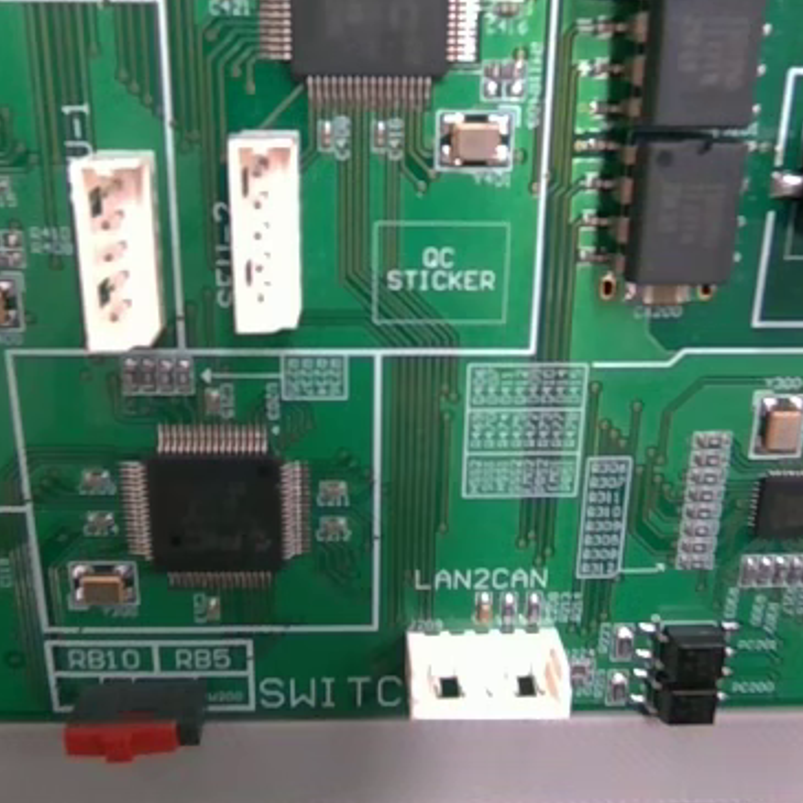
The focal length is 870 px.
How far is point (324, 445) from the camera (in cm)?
6.4
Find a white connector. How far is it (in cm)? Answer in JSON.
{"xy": [491, 678], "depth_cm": 6.7}
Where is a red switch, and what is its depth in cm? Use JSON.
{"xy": [126, 735], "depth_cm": 6.4}
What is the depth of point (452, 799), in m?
0.075
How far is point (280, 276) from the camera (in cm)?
5.7
